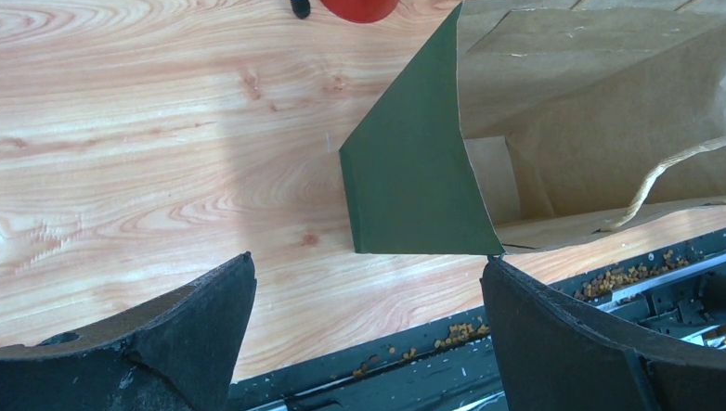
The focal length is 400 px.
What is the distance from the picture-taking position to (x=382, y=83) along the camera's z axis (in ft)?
1.493

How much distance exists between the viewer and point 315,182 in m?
0.420

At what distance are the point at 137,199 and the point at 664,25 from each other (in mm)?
428

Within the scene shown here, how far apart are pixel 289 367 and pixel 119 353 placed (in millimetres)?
355

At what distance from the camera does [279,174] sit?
1.354 feet

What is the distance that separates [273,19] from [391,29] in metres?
0.133

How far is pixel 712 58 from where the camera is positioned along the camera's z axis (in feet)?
0.837

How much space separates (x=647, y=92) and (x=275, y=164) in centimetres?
32.8

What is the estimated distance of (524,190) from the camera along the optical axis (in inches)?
18.09

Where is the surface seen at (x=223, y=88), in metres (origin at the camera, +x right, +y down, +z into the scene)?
(-0.141, -0.118, 0.411)

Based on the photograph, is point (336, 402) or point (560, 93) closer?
point (560, 93)

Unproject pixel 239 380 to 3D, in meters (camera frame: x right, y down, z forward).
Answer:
(-0.118, 0.167, 0.378)

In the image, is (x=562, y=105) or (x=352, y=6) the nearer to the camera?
(x=562, y=105)

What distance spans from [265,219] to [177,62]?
178mm

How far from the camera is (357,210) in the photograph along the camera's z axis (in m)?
0.376

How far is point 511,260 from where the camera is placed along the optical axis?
0.464 m

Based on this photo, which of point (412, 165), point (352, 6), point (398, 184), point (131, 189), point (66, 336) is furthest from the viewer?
point (352, 6)

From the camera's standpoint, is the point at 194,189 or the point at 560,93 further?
the point at 194,189

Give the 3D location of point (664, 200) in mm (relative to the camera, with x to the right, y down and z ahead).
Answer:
(229, -4, 297)

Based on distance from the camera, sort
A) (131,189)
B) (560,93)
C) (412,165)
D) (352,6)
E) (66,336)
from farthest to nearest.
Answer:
(352,6), (131,189), (560,93), (412,165), (66,336)

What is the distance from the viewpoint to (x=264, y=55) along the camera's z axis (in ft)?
1.398

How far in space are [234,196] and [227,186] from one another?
0.012m

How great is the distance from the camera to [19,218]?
1.156ft
